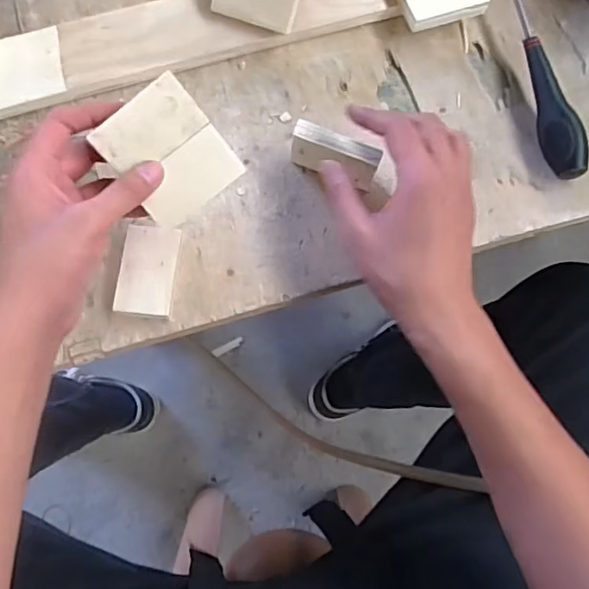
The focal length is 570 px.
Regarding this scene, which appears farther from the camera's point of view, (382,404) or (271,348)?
(271,348)

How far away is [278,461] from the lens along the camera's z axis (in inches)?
47.07

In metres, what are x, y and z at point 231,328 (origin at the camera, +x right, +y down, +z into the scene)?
(-0.142, 0.075, 1.265)

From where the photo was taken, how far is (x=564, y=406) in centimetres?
58.8

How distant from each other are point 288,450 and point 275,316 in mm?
280

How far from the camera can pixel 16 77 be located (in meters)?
0.51

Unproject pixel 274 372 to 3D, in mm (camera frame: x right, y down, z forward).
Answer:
(-44, 167, 1230)

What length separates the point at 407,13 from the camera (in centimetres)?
50.4

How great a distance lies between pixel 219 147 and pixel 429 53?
0.848 ft

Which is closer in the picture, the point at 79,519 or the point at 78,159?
the point at 78,159

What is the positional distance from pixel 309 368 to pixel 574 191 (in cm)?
79.3

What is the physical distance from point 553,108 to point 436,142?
6.26 inches

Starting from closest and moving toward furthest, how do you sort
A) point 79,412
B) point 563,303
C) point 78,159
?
point 78,159 < point 563,303 < point 79,412

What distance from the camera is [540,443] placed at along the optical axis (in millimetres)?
370

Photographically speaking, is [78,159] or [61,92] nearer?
[78,159]

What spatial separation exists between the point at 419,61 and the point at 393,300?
0.877 feet

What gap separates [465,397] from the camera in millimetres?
380

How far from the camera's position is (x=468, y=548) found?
502 mm

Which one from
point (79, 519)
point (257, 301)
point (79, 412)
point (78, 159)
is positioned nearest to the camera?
point (78, 159)

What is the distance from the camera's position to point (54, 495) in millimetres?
1165

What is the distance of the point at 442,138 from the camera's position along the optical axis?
0.40 m

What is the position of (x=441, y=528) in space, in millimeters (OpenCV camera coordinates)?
(126, 200, 506)

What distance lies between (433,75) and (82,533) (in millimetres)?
1083
